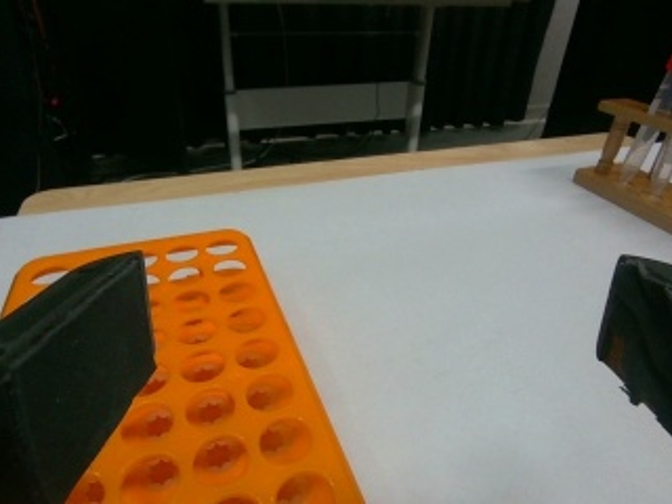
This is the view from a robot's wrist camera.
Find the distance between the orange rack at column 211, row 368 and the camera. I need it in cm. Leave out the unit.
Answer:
19.1
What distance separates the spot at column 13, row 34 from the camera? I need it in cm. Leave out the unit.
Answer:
109.9
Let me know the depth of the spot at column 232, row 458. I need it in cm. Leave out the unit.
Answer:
15.9
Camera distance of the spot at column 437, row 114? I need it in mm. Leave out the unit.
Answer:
2452
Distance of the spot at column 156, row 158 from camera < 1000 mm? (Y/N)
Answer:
N.
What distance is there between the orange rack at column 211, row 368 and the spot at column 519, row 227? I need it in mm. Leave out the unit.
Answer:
302
